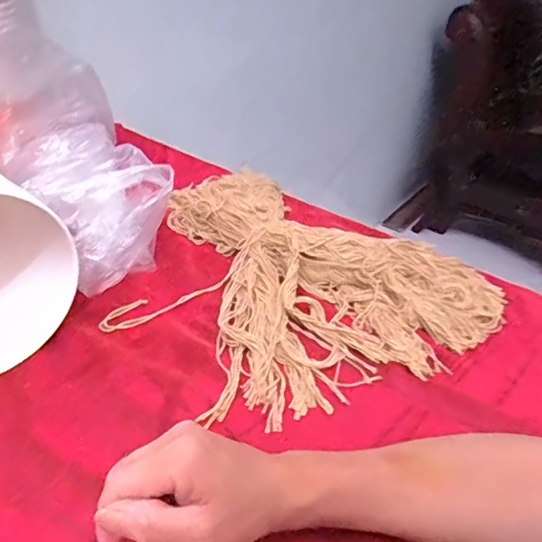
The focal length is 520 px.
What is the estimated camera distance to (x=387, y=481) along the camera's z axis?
12.86 inches

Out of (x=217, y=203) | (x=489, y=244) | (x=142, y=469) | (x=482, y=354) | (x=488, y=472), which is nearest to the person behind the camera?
(x=142, y=469)

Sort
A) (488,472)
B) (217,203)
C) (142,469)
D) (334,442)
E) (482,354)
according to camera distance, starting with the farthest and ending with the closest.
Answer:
(217,203) → (482,354) → (334,442) → (488,472) → (142,469)

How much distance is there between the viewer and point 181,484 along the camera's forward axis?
0.291m

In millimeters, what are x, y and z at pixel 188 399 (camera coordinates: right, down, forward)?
(-68, 105, 430)

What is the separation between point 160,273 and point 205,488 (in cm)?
30.8

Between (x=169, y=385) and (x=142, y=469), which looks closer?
(x=142, y=469)

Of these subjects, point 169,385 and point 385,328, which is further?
point 385,328

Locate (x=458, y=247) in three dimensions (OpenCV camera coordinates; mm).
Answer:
(819, -103, 2293)

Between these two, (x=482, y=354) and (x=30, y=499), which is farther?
(x=482, y=354)

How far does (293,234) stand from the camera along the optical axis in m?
0.576

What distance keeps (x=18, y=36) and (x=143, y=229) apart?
291mm

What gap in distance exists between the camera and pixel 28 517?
1.138ft

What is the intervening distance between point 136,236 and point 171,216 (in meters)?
0.133

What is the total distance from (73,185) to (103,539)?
339mm

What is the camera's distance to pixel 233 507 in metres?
0.293

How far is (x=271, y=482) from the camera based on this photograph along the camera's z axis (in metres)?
0.309

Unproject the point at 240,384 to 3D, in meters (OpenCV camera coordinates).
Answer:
(-0.026, 0.097, 0.448)

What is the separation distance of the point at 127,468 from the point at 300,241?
32.9 cm

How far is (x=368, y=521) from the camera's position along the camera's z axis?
0.319 metres

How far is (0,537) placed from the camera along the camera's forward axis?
1.102 feet

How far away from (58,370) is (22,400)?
3.7 centimetres

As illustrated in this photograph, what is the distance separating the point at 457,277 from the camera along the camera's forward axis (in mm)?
557
